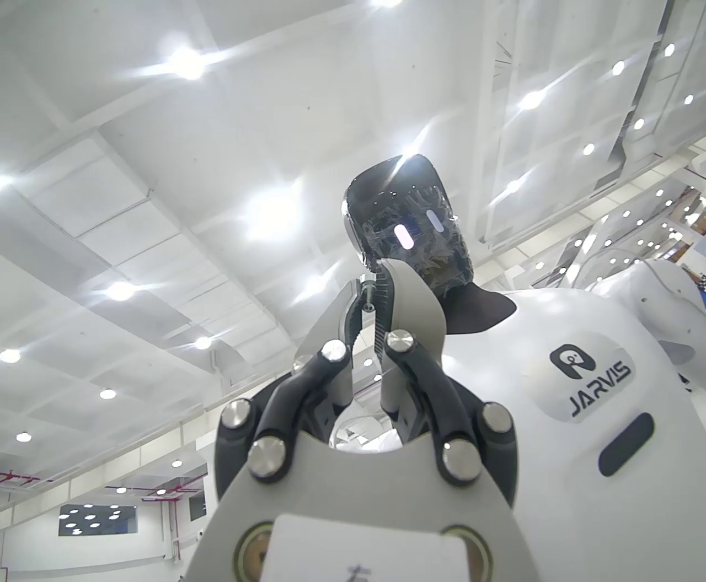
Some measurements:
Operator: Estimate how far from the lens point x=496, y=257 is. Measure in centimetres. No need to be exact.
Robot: 541cm
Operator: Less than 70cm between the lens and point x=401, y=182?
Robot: Yes
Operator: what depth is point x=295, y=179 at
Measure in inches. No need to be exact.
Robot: 142in
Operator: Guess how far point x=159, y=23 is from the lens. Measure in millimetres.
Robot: 2423mm
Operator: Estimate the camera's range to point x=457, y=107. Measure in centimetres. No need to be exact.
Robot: 346cm
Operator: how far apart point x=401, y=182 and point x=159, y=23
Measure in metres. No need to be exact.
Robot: 3.92m
